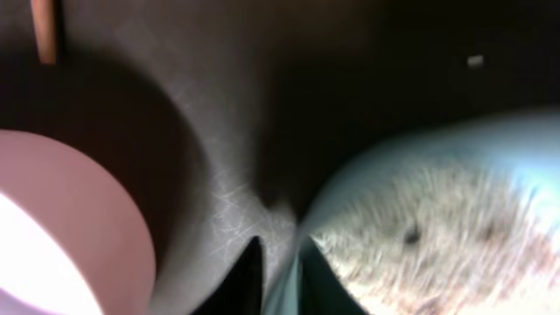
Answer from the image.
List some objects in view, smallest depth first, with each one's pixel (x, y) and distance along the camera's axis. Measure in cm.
1. pink cup: [73, 240]; 7.0 cm
2. light blue bowl: [528, 145]; 9.6 cm
3. brown wooden stick: [45, 48]; 9.9 cm

